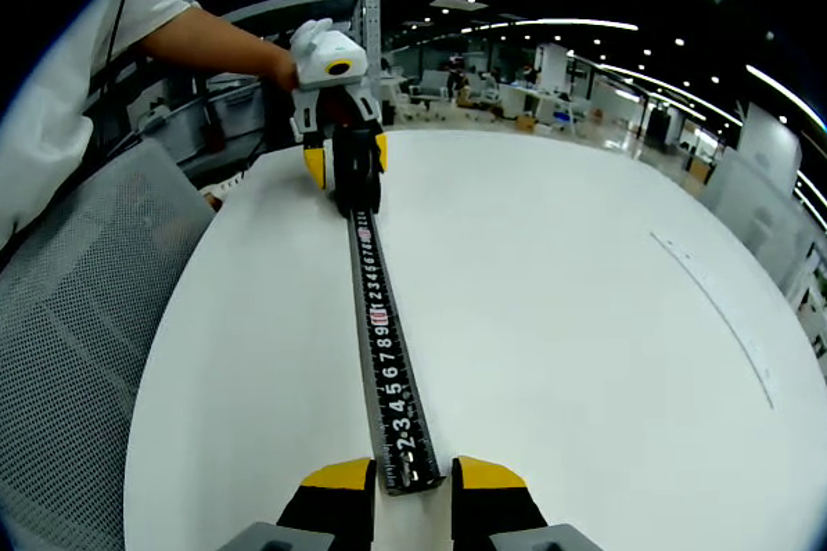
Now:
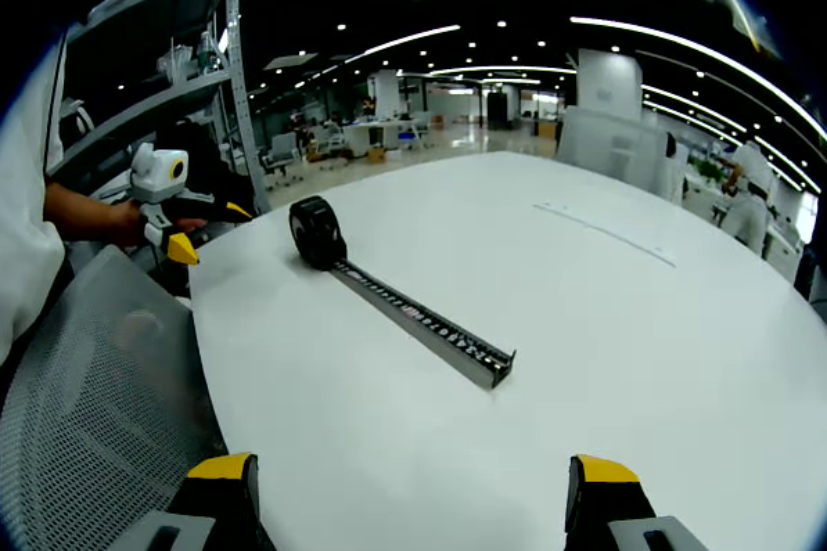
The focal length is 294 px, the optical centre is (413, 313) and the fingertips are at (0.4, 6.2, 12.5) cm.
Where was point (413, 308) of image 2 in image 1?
[386, 312]
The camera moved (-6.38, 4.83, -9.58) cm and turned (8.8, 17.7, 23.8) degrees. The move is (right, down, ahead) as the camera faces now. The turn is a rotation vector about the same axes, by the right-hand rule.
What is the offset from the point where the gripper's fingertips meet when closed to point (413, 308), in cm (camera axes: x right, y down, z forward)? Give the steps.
In image 1: (386, 312)
Lens distortion: small
With the camera's turn undone = (386, 312) rotated by (-8.8, -17.7, -23.8) degrees = (302, 390)
Disparity in x = 302 - 413 = -111 px
Pixels from centre = 302 - 413 = -111 px
Depth = (focal length * move right - pixels from centre * move ahead) / disparity = (294 * (-6.38) - (-111) * (-9.58)) / (-111) = (-1875.72 - 1063.38) / (-111) = -2939.1 / (-111) = 26.5 cm
Right of the camera = (x - centre x) * depth / focal length = (413 - 413) * 26.5 / 294 = 0.0 cm
Down from the camera = (y - centre y) * depth / focal length = (308 - 313) * 26.5 / 294 = -0.5 cm
Offset = (right, down, depth) - fingertips = (0.0, -0.5, 26.5) - (0.4, 6.2, 12.5) = (-0.4, -6.7, 14.0) cm
Between the fingers? no
